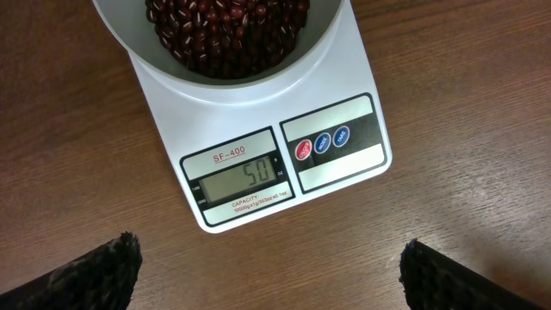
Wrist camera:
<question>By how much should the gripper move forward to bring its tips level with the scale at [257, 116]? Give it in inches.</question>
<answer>4.5</answer>
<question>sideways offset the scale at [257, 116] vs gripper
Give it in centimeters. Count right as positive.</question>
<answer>-1.2</answer>
